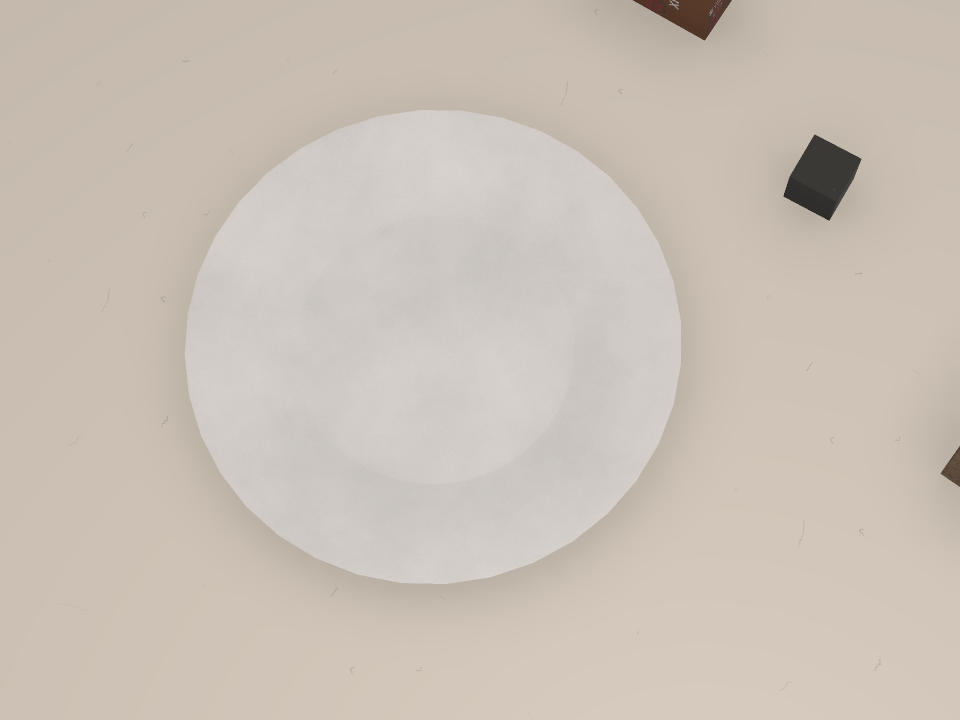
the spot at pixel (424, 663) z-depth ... 33 inches
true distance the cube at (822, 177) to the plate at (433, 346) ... 8 inches
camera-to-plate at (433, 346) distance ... 35 inches
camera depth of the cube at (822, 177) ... 35 inches
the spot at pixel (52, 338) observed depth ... 35 inches
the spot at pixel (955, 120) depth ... 36 inches
